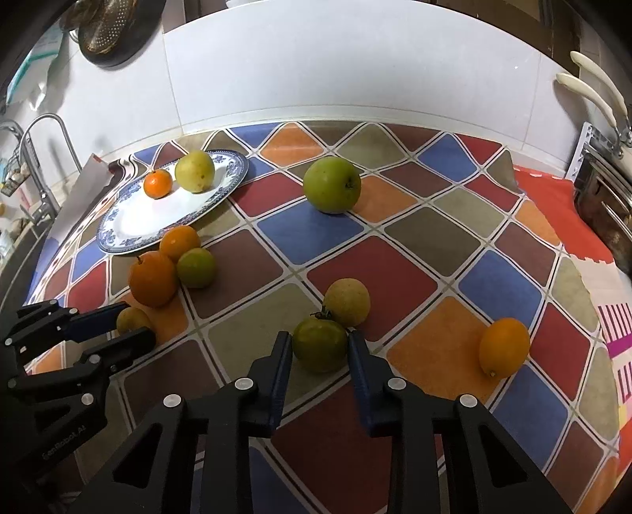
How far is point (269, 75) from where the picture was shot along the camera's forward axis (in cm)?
25.5

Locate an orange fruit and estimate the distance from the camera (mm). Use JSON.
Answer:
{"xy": [504, 347], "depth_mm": 99}

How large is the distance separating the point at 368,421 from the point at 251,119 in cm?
38.7

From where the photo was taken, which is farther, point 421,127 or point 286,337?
point 421,127

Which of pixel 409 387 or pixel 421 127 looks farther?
pixel 421 127

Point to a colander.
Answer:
(106, 23)

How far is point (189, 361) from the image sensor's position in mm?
127

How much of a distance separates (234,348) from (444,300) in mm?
138

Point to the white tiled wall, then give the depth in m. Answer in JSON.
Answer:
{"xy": [316, 70], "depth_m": 0.248}

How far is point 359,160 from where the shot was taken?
0.283 m

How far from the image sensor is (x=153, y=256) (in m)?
0.141

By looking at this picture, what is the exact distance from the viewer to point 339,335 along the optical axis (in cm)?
11.6

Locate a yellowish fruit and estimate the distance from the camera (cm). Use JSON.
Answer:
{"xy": [347, 302], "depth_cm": 12.5}

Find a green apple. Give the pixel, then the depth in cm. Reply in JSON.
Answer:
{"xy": [331, 184], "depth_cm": 18.2}

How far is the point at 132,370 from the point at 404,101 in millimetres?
421

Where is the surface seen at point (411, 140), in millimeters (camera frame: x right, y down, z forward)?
(123, -176, 275)

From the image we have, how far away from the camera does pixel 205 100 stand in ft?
0.921

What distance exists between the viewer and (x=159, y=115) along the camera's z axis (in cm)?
29.1

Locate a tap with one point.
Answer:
(45,193)

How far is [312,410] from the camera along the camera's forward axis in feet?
0.363

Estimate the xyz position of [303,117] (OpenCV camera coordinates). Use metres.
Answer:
(-0.024, -0.221, 0.297)

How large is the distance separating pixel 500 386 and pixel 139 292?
9.57 inches
